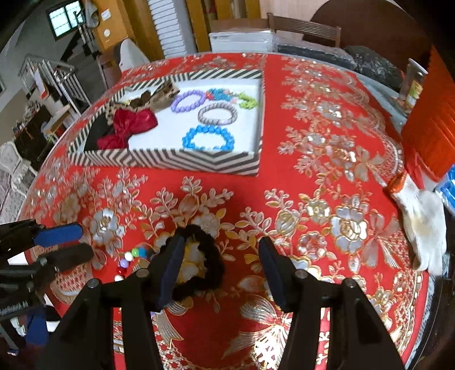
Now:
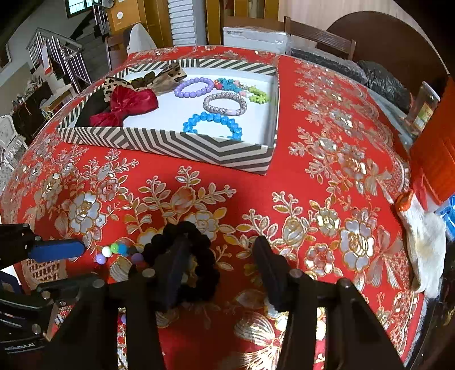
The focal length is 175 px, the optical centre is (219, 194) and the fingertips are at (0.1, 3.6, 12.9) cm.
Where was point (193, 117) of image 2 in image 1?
[190, 132]
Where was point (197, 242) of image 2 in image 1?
[203, 240]
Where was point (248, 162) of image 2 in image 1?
[240, 167]
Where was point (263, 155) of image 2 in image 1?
[252, 160]
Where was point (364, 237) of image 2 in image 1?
[356, 222]
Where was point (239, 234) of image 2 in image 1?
[238, 230]
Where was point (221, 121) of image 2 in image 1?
[215, 131]
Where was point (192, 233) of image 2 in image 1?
[198, 233]
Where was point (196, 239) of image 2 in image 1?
[202, 238]
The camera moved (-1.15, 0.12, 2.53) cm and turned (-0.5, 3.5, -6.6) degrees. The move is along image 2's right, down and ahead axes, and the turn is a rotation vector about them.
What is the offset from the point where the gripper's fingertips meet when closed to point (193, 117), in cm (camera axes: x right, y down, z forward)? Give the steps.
Match in image 1: (190, 132)
Lens distortion: small
Corrected for the turn = (190, 132) rotated by (0.5, -3.5, 6.6) degrees = (186, 126)
Parallax in y = 126 - 117 = 9 px, too small to triangulate
Depth by eye: about 19.3 cm
Right of the camera: about -3.1 cm
Down from the camera: about -9.2 cm
Offset = (right, down, depth) - fingertips = (-3.1, -9.2, 19.3) - (0.1, 3.6, 12.9) = (-3.2, -12.8, 6.4) cm
Between the fingers? no
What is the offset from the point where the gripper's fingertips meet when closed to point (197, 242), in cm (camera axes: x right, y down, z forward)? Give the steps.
Match in image 1: (203, 240)
Lens distortion: small
Corrected for the turn = (203, 240) rotated by (0.5, -3.5, 6.6) degrees = (187, 236)
Parallax in x = 187 - 197 = -10 px
Pixels from centre = 187 - 219 = -32 px
Depth = (focal length * move right - pixels from centre * move ahead) / parallax = (175 * (-1.15) - (-32) * 2.53) / (-10) = (-201.25 - (-80.96)) / (-10) = -120.29 / (-10) = 12.0 cm
Right of the camera = (x - centre x) * depth / focal length = (197 - 219) * 12.0 / 175 = -1.5 cm
Down from the camera = (y - centre y) * depth / focal length = (242 - 194) * 12.0 / 175 = 3.3 cm
Offset = (right, down, depth) - fingertips = (-1.5, 3.3, 12.0) - (0.1, 3.6, 12.9) = (-1.6, -0.3, -0.9) cm
Between the fingers? yes
